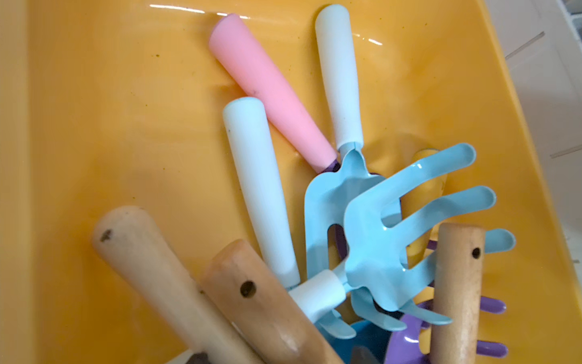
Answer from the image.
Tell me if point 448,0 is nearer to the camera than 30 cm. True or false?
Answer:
true
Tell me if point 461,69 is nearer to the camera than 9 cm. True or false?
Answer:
false
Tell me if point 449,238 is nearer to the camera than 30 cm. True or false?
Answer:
true
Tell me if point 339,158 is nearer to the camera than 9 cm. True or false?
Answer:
false
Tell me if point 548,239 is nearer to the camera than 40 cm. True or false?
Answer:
true
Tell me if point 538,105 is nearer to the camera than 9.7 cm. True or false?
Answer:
false
